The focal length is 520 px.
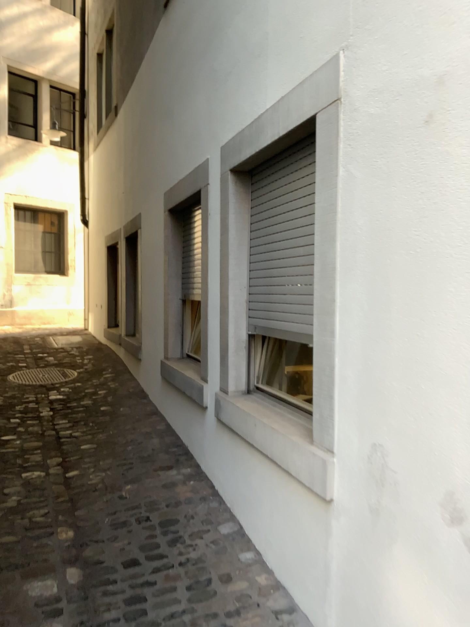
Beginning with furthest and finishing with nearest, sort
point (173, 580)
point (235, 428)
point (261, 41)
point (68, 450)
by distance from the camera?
point (68, 450), point (235, 428), point (261, 41), point (173, 580)

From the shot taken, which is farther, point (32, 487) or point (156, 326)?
point (156, 326)

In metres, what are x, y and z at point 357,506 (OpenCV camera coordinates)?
(0.37, 0.59, 1.59)

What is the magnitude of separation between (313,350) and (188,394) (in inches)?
72.4

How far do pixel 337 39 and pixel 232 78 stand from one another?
1.07 metres

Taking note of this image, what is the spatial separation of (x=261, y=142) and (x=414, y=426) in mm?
1433

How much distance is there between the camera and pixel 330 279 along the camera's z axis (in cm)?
173

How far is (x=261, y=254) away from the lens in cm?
252

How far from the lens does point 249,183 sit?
267 cm

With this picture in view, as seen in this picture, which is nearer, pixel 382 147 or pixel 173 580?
pixel 382 147

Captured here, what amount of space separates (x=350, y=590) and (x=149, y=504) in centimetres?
136

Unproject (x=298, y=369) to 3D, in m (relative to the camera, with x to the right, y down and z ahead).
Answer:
(0.28, 0.26, 2.37)

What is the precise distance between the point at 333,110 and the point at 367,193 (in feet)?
1.15

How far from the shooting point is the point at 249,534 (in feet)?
7.93

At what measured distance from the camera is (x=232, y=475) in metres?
2.68

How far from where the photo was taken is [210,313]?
297 cm

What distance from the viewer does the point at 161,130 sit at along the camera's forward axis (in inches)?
166

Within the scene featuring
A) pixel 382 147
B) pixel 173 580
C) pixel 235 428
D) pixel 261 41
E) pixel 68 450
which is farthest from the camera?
pixel 68 450

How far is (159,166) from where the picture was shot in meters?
4.28

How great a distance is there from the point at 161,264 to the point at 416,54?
304 cm

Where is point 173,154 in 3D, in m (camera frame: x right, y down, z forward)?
(-0.45, -1.15, 3.82)

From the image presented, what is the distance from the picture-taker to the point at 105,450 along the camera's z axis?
11.3 ft

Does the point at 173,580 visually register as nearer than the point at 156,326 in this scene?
Yes
